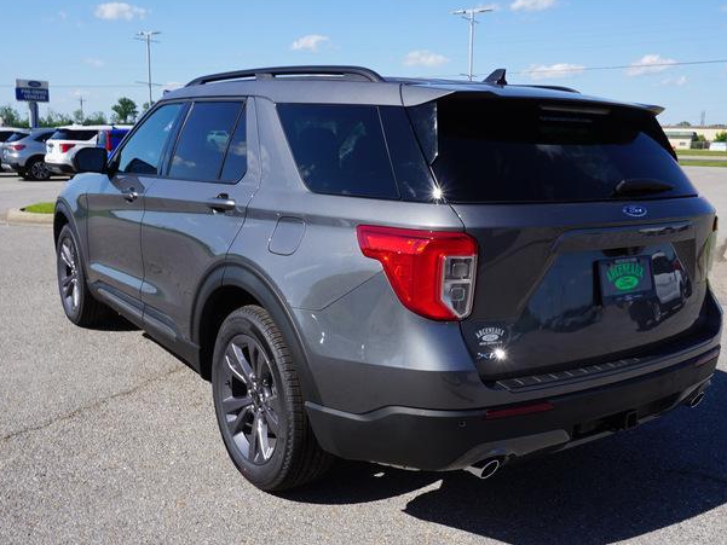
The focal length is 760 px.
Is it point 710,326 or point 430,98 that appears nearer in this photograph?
point 430,98

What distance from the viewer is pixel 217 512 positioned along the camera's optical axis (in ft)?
10.7

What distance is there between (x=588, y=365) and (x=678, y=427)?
1.69 metres

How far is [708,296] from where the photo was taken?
3659 millimetres

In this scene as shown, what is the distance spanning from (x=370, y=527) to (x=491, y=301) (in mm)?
1151

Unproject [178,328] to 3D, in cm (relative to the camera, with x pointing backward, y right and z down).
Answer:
(-414, -101, 30)

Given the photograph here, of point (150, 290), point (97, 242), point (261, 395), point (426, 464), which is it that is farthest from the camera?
point (97, 242)

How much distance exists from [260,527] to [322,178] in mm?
1473

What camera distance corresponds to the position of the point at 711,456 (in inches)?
152

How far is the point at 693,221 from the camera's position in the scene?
335cm

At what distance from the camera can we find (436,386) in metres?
2.63

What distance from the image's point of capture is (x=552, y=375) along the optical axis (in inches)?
111

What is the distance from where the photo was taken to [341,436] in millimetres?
2911

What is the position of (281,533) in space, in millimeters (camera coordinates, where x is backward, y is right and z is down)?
(-3092, -337, 1072)

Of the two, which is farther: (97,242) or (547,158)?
(97,242)

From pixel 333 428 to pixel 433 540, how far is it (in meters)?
0.65

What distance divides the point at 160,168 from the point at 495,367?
268 cm

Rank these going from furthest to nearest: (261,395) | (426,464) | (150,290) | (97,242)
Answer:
1. (97,242)
2. (150,290)
3. (261,395)
4. (426,464)

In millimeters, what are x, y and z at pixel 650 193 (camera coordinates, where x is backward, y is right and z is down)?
(-3234, 1223, -335)

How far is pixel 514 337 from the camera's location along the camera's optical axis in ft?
9.02

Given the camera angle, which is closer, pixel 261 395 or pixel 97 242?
pixel 261 395

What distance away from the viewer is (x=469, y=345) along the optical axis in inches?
105

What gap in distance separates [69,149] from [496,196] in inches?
899
